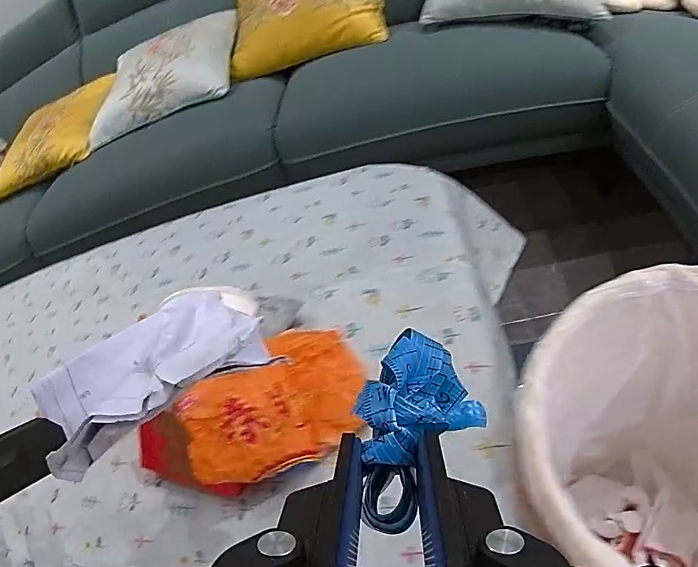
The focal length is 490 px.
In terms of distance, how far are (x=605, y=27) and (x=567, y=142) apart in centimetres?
31.7

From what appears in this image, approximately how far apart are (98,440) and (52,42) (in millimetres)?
1808

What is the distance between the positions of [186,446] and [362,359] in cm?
14.2

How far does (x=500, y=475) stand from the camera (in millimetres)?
261

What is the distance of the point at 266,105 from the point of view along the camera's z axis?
101.2 cm

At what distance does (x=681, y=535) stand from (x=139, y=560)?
458mm

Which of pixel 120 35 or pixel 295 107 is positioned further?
pixel 120 35

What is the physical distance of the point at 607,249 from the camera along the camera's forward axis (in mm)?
961

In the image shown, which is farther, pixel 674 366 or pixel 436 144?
pixel 436 144

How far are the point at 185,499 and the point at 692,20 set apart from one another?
1.36 metres

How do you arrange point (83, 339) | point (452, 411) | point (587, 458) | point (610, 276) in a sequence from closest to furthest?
1. point (452, 411)
2. point (587, 458)
3. point (83, 339)
4. point (610, 276)

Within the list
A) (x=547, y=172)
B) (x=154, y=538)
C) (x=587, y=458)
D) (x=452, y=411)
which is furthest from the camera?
(x=547, y=172)

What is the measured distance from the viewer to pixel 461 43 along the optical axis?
927 millimetres

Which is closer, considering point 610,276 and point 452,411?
point 452,411

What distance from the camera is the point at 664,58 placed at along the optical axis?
721 mm

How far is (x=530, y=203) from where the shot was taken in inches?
44.57

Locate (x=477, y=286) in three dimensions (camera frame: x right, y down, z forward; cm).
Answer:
(10.5, 0.1, 39.1)

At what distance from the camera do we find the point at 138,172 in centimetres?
98.8

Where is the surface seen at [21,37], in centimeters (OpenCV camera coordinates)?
(-121.2, -92.7, 132.6)

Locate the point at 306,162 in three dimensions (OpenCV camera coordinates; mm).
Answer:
(-85, -240, 951)

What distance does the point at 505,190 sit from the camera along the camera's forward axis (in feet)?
3.91

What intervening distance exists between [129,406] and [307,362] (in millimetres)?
190

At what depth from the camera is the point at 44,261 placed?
1.07 m
